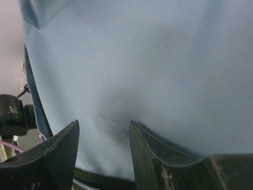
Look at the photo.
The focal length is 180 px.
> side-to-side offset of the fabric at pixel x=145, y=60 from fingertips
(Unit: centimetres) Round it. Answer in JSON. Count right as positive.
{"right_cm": 3}
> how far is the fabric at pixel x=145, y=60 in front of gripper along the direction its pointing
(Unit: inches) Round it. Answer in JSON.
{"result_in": 1}
